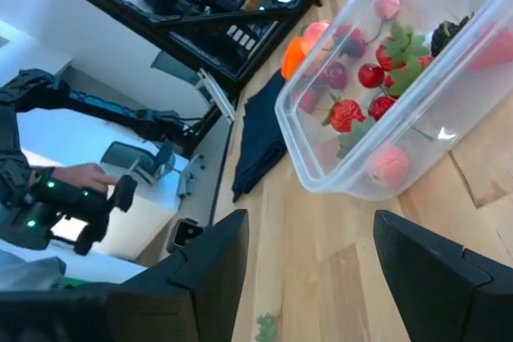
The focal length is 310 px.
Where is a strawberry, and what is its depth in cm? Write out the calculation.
Pixel: (345, 112)
Edge pixels: (338, 131), (353, 100)
Size in the image = √((353 - 338)² + (131 - 100)²) = 34 px
Actual size ≈ 3.2 cm
Distance = focal length · actual size / size in the image = 310 · 3.2 / 34 = 29.2 cm
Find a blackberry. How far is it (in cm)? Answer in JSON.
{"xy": [448, 28], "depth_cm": 22.3}
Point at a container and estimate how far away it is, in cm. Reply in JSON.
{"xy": [457, 90], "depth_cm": 17.1}
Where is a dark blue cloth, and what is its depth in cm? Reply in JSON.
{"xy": [263, 143], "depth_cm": 45.8}
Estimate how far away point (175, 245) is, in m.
0.45
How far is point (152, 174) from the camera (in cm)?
465.3
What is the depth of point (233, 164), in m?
0.57
